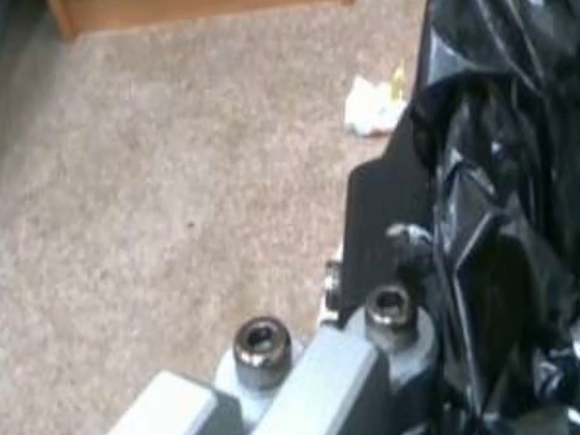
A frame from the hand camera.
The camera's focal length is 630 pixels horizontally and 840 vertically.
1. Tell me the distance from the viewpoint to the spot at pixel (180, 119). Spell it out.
seven hundred thirty-three millimetres
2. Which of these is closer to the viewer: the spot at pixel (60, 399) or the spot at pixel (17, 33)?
the spot at pixel (60, 399)
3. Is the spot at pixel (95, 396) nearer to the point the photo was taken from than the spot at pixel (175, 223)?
yes
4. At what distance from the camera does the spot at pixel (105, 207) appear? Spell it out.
six hundred seventy-three millimetres
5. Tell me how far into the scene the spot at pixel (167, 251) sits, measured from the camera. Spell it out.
six hundred twenty-one millimetres
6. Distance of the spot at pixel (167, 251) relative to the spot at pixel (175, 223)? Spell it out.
twenty-eight millimetres
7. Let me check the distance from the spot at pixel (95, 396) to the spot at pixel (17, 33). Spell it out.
five hundred two millimetres
